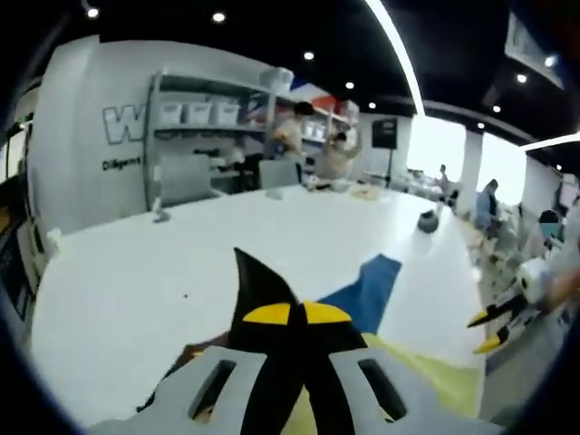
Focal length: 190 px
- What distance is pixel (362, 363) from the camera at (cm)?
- 5.3 centimeters
